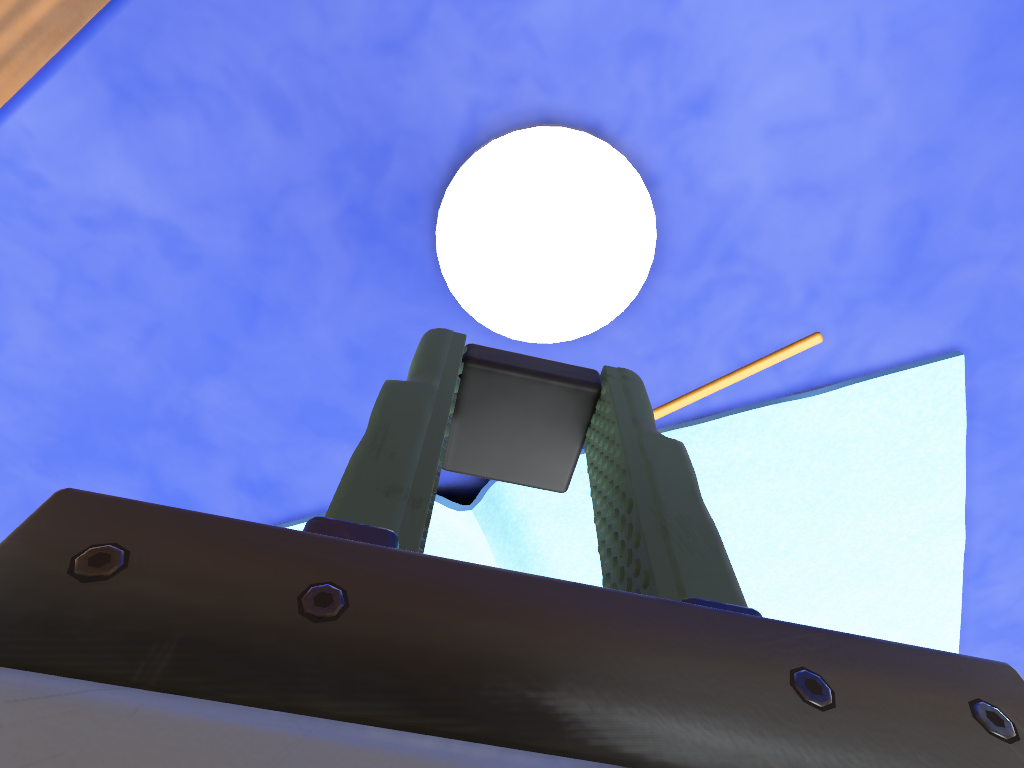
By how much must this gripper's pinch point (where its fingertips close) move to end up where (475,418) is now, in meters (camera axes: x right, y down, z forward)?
(-0.013, 0.009, -0.006)

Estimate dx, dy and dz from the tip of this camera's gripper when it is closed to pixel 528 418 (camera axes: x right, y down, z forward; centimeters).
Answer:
(0.0, 0.9, -0.6)

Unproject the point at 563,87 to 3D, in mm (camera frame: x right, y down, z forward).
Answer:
(21, -122, 245)

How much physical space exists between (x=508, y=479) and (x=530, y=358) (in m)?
0.034

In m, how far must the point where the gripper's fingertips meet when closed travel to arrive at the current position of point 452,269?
0.139

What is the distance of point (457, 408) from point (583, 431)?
3.2 centimetres

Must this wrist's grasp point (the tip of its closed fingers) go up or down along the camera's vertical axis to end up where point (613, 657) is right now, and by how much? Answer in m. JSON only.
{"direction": "down", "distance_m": 0.028}

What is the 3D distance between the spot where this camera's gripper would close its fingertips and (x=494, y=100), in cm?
15.2

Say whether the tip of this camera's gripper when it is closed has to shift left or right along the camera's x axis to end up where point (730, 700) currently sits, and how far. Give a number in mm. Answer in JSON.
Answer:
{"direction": "right", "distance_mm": 17}

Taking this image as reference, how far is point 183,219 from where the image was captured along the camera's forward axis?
27.8 cm

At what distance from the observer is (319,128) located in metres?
0.256

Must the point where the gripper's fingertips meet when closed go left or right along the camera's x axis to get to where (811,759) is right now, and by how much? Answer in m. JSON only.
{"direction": "right", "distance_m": 0.024}

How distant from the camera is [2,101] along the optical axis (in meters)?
0.974

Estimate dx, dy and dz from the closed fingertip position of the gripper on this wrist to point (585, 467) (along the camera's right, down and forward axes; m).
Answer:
(0.038, 0.048, 0.184)

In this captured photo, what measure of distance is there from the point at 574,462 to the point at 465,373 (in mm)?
38

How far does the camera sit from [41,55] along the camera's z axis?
939 mm

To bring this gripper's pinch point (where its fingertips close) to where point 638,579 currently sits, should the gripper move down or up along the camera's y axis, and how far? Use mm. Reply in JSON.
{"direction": "down", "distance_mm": 32}

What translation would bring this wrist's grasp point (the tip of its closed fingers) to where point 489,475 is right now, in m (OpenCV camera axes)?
(-0.010, 0.024, 0.003)

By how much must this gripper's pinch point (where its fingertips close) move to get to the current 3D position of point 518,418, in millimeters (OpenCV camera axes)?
(-2, 9, -6)

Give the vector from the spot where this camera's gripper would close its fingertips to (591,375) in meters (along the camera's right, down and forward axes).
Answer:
(0.016, -0.002, -0.007)
